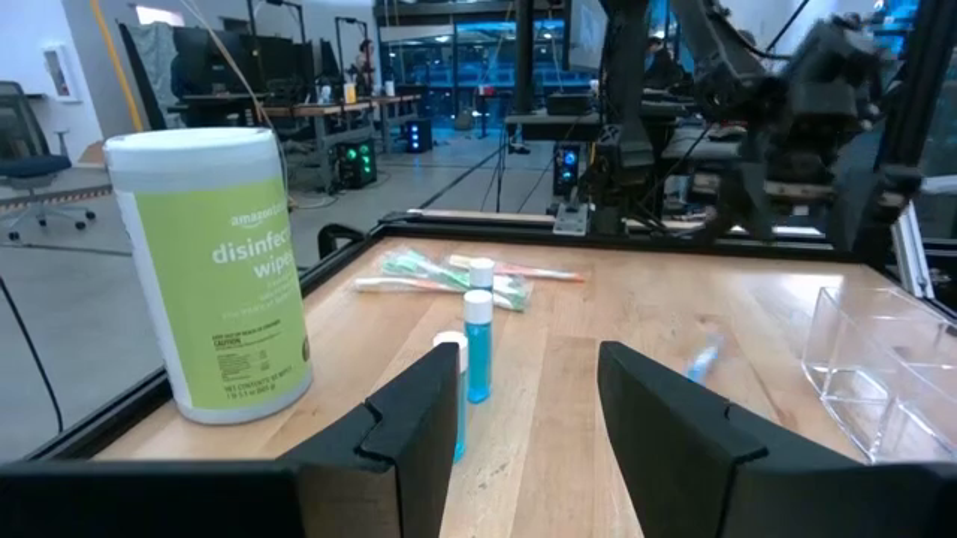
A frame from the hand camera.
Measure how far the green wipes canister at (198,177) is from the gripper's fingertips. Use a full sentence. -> The Euclidean distance from the gripper fingertips to the green wipes canister at (198,177) is 11.5 inches.
